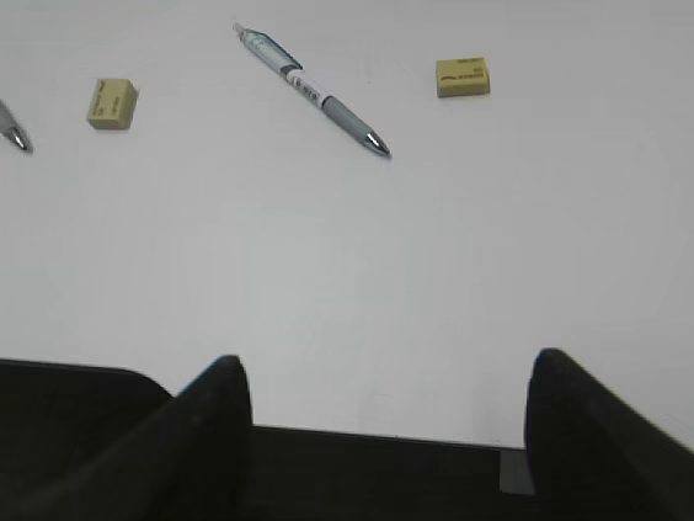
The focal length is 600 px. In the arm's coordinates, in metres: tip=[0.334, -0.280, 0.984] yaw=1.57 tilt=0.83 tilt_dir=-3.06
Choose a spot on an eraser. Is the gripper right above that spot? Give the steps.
Eraser: at (113, 104)
Spot straight below the gripper: (426, 510)
Offset right in the image: about -0.184 m
Offset up in the image: about 0.226 m
Image right, in the arm's axes = (cos(yaw), sin(yaw)) = (cos(1.57), sin(1.57)) = (0.001, 1.000)
Image up, in the arm's axes = (-sin(yaw), cos(yaw)) = (-1.000, 0.001)
Move = offset right * image right + offset up * image up = -0.184 * (0.001, 1.000) + 0.226 * (-1.000, 0.001) = (-0.226, -0.184) m
Target = tip + move = (0.334, -0.280) + (-0.226, -0.184) = (0.108, -0.464) m
Length of the move = sqrt((-0.226)^2 + (-0.184)^2) = 0.291 m
Lined up (within 0.02 m)? 0.291 >= 0.02, so no
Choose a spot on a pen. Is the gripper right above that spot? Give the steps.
Pen: at (259, 42)
Spot straight below the gripper: (426, 510)
Offset right in the image: about -0.096 m
Offset up in the image: about 0.275 m
Image right, in the arm's axes = (cos(yaw), sin(yaw)) = (cos(1.57), sin(1.57)) = (0.001, 1.000)
Image up, in the arm's axes = (-sin(yaw), cos(yaw)) = (-1.000, 0.001)
Move = offset right * image right + offset up * image up = -0.096 * (0.001, 1.000) + 0.275 * (-1.000, 0.001) = (-0.275, -0.096) m
Target = tip + move = (0.334, -0.280) + (-0.275, -0.096) = (0.059, -0.376) m
Length of the move = sqrt((-0.275)^2 + (-0.096)^2) = 0.291 m
Lined up (within 0.02 m)? 0.291 >= 0.02, so no
